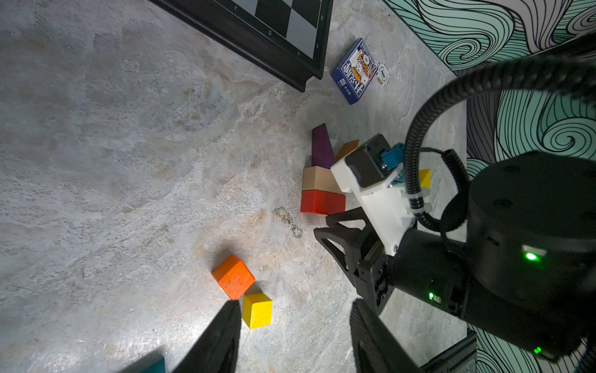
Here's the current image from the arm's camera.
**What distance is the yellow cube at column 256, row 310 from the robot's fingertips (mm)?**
About 154mm

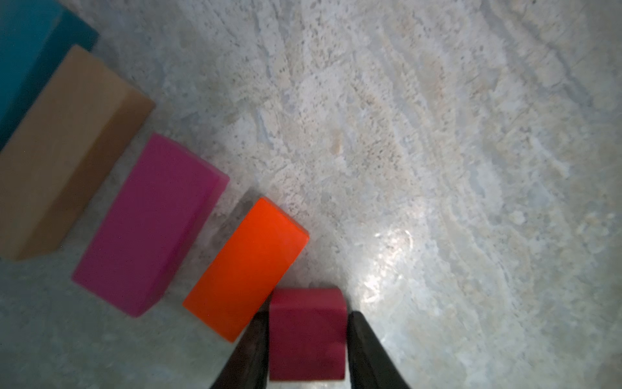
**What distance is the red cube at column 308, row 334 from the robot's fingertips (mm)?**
About 14mm

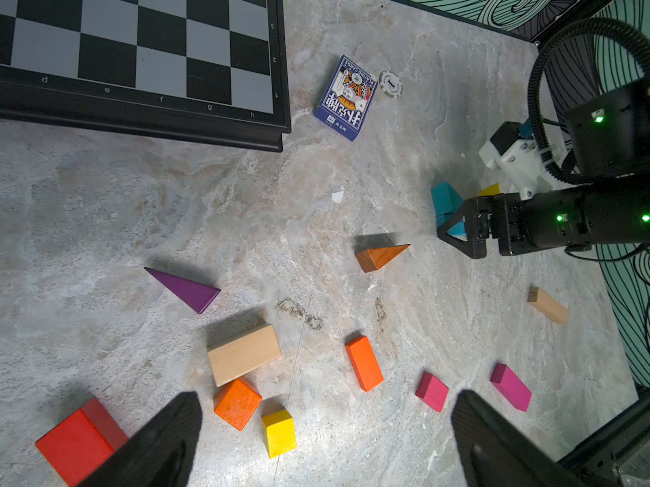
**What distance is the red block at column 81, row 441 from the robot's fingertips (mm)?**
About 207mm

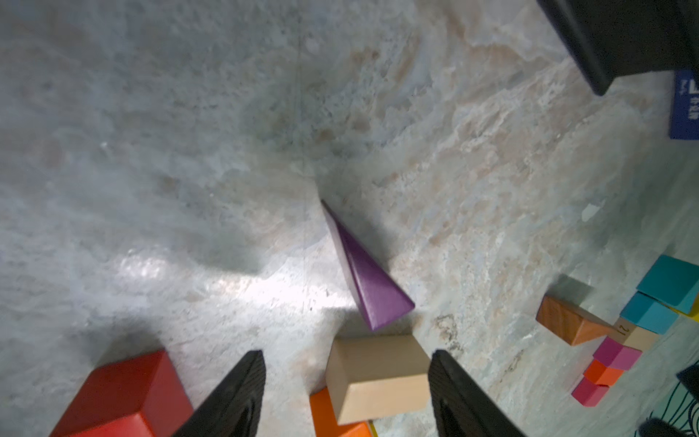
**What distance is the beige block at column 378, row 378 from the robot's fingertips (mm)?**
About 48mm

